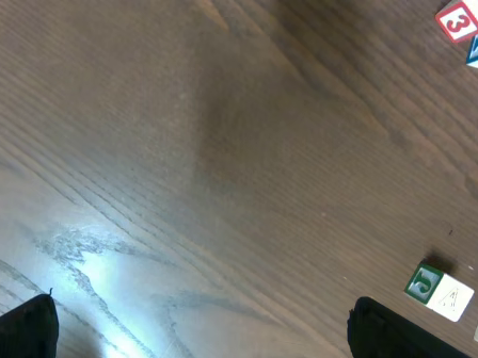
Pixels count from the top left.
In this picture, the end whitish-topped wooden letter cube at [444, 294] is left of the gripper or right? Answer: right
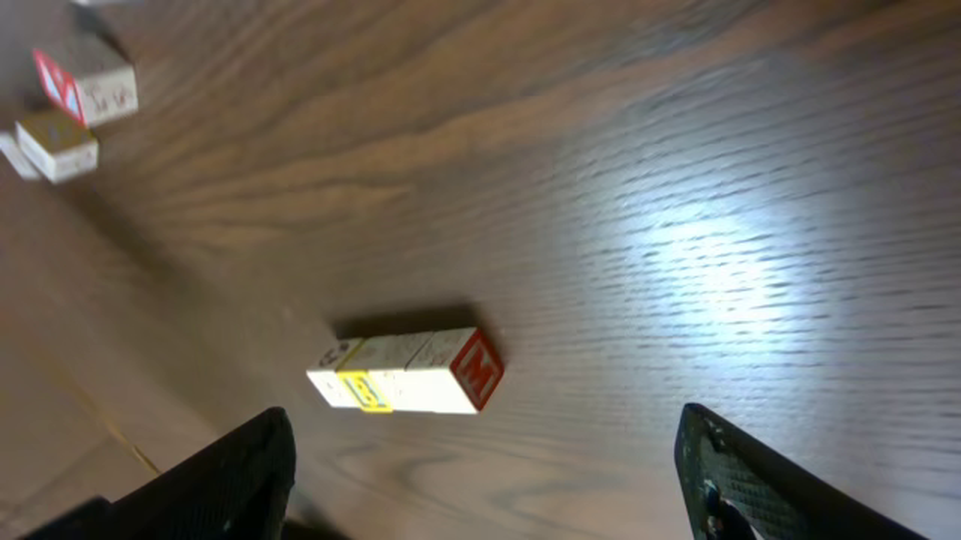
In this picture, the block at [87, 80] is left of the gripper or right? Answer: left
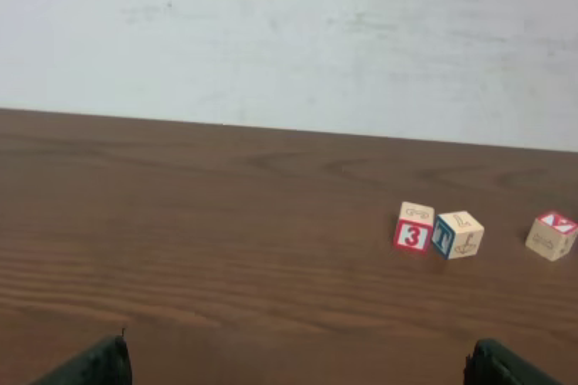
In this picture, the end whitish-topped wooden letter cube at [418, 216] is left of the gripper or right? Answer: right
